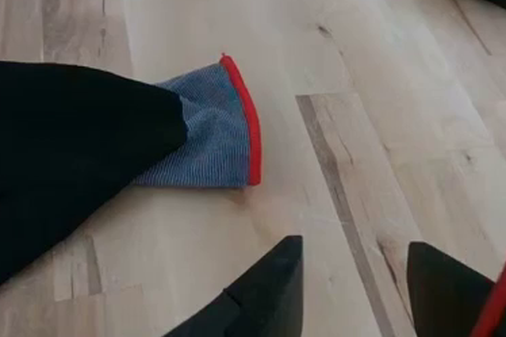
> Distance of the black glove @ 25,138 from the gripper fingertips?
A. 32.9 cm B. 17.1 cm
B.
